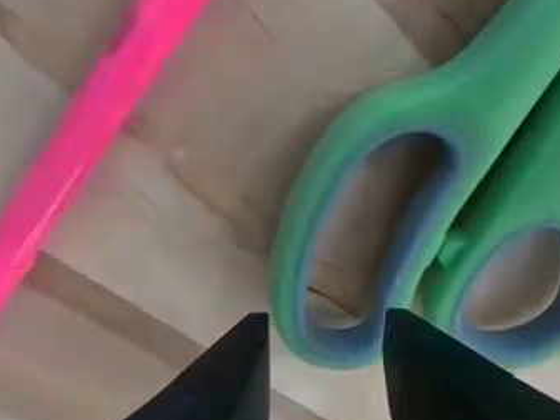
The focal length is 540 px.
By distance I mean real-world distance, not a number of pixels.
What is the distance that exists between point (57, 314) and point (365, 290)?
0.078 m

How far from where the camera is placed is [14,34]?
9.5 cm

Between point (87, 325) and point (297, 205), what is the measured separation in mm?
68

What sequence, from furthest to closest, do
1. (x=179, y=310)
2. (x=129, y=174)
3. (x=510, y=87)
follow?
(x=179, y=310), (x=129, y=174), (x=510, y=87)

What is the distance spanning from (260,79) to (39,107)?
0.140 feet

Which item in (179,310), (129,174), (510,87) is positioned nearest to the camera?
(510,87)

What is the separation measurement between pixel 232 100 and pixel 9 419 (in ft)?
0.422

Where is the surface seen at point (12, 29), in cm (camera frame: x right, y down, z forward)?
(-4.6, -3.1, 9.5)

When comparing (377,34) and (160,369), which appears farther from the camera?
(160,369)

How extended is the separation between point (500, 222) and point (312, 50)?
49mm

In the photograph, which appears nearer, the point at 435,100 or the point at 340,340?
the point at 435,100

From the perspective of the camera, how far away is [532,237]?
0.392 ft

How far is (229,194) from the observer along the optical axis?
114 millimetres

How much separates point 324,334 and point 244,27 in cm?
7.4

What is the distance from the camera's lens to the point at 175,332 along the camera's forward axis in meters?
0.139

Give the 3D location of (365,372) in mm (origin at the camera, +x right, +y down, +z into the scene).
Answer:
(24, 45, 147)

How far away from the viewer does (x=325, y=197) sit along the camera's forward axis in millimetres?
107

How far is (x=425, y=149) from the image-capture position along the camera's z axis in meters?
0.107

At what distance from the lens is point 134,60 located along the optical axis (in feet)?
0.304

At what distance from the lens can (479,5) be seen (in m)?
0.092

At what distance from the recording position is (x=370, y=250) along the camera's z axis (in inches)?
4.79

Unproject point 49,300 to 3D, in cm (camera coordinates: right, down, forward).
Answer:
(-5.7, 2.3, 13.3)

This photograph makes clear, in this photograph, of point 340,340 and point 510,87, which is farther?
point 340,340
